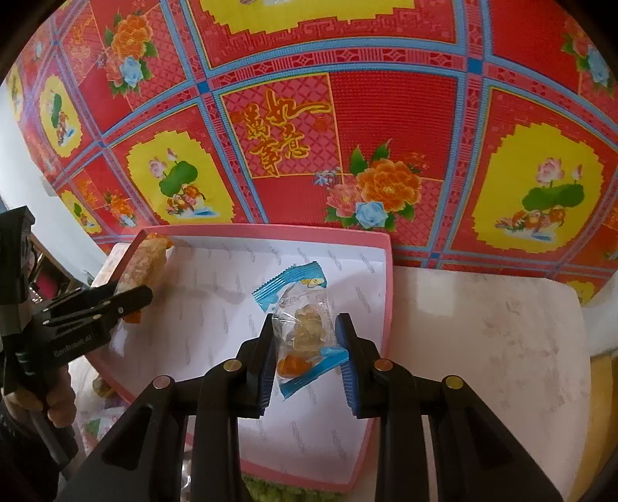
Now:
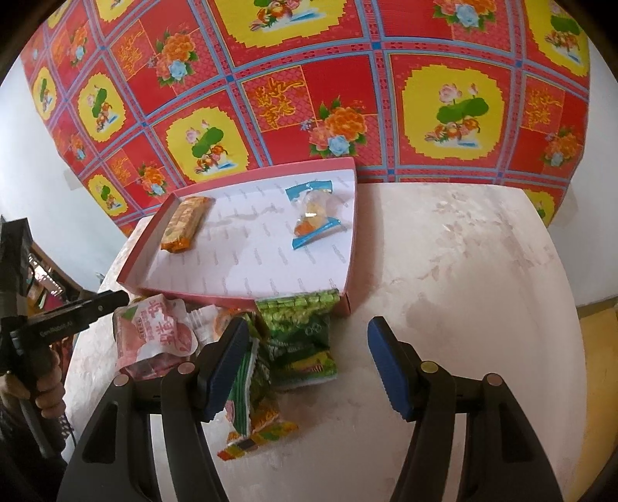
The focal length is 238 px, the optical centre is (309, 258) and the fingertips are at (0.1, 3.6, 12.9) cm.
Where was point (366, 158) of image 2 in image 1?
[407, 235]
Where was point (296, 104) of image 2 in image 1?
[311, 142]
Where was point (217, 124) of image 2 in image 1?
[188, 157]
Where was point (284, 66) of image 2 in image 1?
[297, 71]
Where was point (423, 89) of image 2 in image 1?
[521, 157]
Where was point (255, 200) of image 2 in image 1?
[242, 265]
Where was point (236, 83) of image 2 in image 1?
[214, 95]
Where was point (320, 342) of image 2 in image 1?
out of view
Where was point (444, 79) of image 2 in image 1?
[552, 149]
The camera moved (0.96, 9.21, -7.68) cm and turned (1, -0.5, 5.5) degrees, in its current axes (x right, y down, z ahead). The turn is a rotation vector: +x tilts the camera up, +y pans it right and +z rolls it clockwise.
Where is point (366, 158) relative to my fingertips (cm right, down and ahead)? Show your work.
Match in image 1: (407, 235)
Lens distortion: too large to triangulate
Depth ≈ 24.6 cm
Right of the camera ≈ 6.4 cm
Down from the camera ≈ -11.3 cm
Offset = (right, down, depth) − fingertips = (6.4, -11.3, 24.6) − (0.1, 3.6, 12.9) = (6.3, -14.9, 11.7) cm
If I closed now, would that point be between the fingertips? no
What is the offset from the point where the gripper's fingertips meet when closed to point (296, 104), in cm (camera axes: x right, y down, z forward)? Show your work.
Match in image 1: (311, 142)
Lens distortion: too large to triangulate
Depth ≈ 20.7 cm
Right of the camera ≈ -1.4 cm
Down from the camera ≈ -15.8 cm
Offset = (right, down, depth) − fingertips = (-1.4, -15.8, 20.7) − (0.1, 3.6, 12.9) = (-1.5, -19.4, 7.8) cm
If I closed now, would that point be between the fingertips? no
